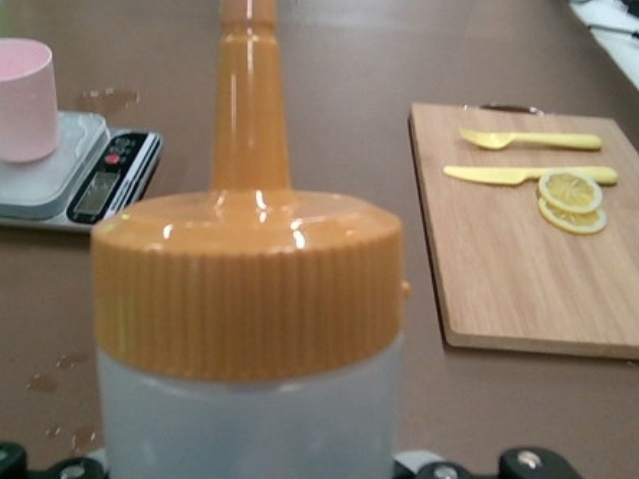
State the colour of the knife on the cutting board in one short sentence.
The knife is yellow.
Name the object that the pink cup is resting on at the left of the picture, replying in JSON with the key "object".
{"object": "digital scale"}
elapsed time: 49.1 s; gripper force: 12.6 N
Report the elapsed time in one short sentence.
The elapsed time is 49.1 s.
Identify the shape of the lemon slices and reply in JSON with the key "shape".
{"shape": "round"}
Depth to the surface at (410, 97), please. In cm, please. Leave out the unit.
67.9
